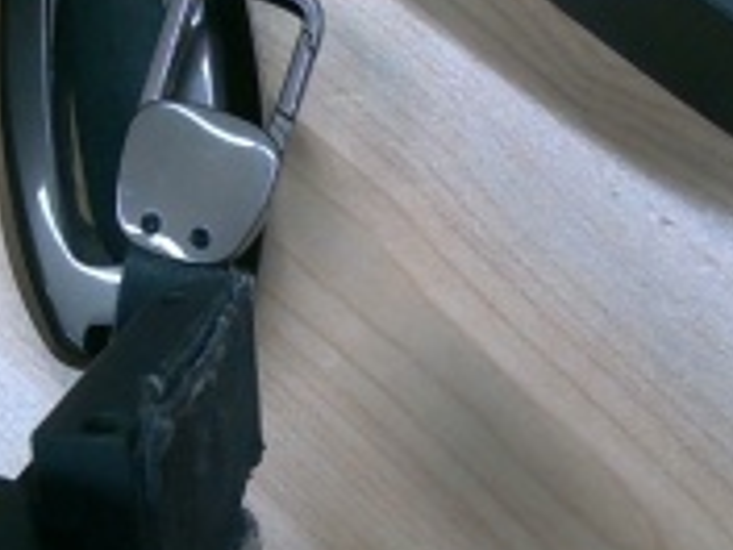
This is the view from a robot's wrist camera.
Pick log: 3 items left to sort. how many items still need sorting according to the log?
The log says 3 items are left to sort.
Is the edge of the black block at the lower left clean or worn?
It's worn, with a rough, scuffed edge.
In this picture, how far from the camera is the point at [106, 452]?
approximately 68 millimetres
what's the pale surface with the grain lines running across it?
It's a wooden surface, probably a tabletop.
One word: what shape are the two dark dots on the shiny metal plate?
Round
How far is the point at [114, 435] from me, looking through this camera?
approximately 69 millimetres
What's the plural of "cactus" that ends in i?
The plural is "cacti".
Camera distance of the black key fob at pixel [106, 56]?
approximately 138 millimetres
